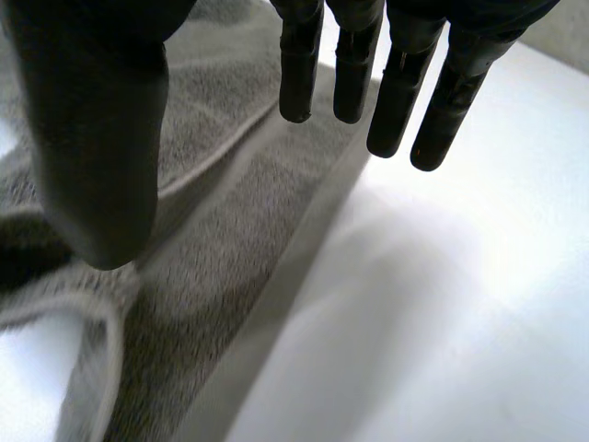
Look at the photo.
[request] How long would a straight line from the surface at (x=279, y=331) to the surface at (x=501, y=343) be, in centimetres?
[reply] 17.8cm
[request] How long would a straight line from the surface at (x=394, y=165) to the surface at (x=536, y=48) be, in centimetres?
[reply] 45.7cm
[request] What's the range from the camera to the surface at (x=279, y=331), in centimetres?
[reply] 26.1cm
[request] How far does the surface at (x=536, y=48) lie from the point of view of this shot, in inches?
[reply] 23.9in
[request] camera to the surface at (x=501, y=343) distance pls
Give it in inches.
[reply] 11.2in
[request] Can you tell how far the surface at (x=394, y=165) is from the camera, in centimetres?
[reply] 36.8cm
